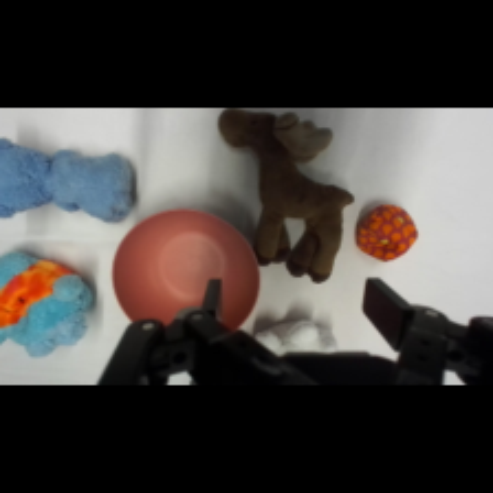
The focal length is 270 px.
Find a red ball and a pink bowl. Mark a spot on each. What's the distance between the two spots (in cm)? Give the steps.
Red ball: pixel (386, 232), depth ≈ 31.5 cm
Pink bowl: pixel (188, 269), depth ≈ 37.3 cm
Difference in the image plane ≈ 25.2 cm
Depth difference = 37.3 - 31.5 = 5.8 cm
Straight-line distance = √(difference in the image plane² + depth difference²) = √(25.2² + 5.8²) = 25.9 cm
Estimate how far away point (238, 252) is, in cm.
34.9
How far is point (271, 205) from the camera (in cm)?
30.6
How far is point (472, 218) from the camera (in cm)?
36.2
